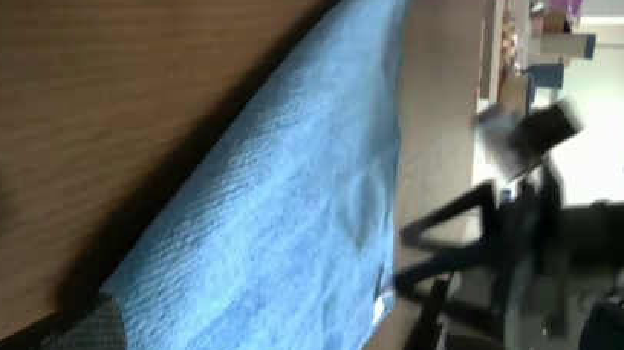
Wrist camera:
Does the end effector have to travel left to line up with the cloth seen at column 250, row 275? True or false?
true
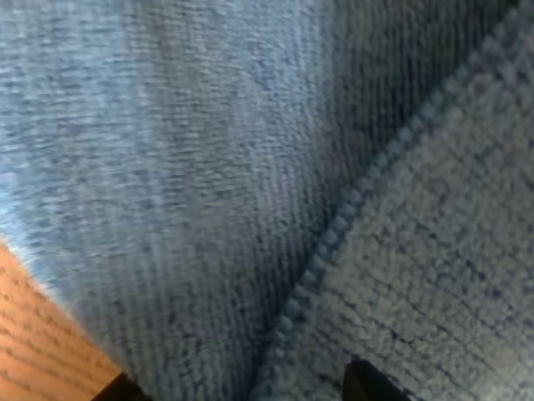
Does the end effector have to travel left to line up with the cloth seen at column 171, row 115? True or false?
true
